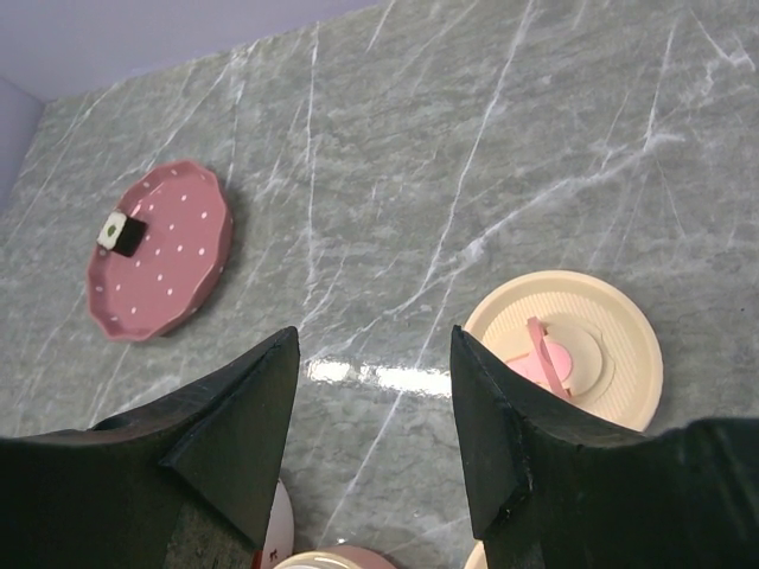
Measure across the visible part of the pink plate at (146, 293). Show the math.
Physical size ~ 18.8 cm
Edges: (117, 339), (204, 170)
Size in pixels = sqrt((204 - 117)**2 + (339 - 170)**2) = 190 px
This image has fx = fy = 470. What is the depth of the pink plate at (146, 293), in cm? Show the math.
Depth = focal length * physical size / size in pixels = 470 * 18.8 / 190 = 46.5 cm
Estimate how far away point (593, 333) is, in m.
0.27
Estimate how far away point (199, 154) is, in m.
0.52
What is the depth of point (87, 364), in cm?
49.2
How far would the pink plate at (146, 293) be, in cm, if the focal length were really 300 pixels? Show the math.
Depth = focal length * physical size / size in pixels = 300 * 18.8 / 190 = 29.7 cm
